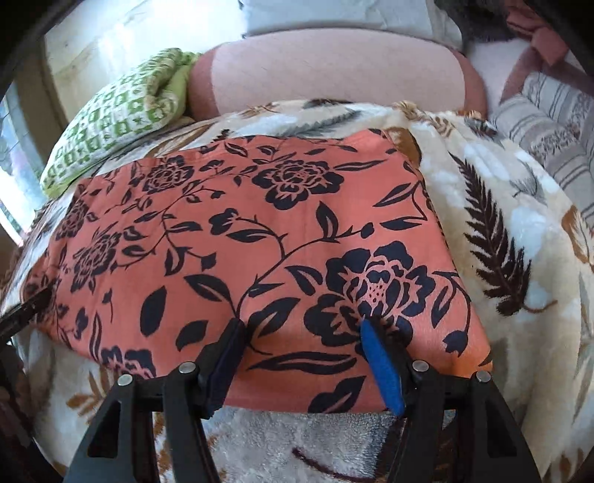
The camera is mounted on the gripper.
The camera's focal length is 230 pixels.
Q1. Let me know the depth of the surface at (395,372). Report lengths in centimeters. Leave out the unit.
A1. 6.9

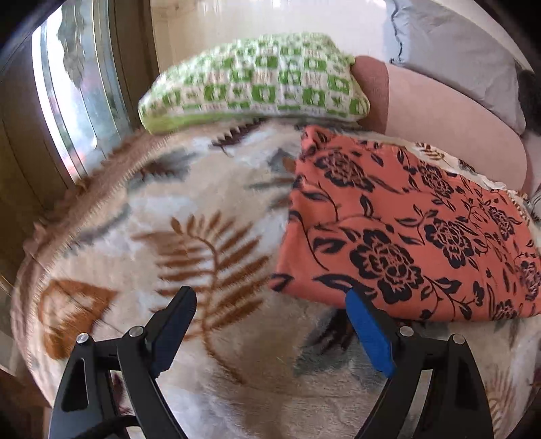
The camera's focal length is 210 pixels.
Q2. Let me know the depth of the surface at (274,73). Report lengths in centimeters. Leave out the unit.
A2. 31.3

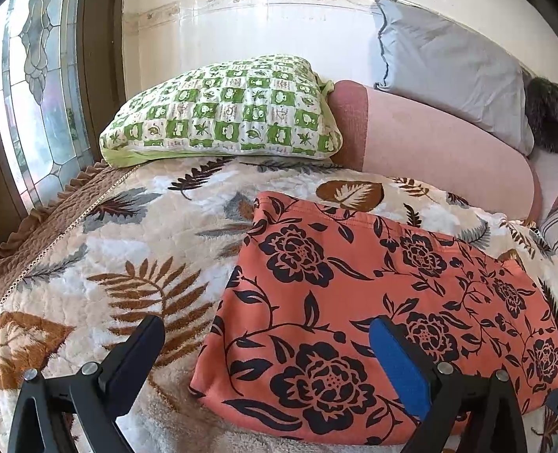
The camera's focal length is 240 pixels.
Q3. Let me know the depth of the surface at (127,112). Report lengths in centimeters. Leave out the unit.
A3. 41.4

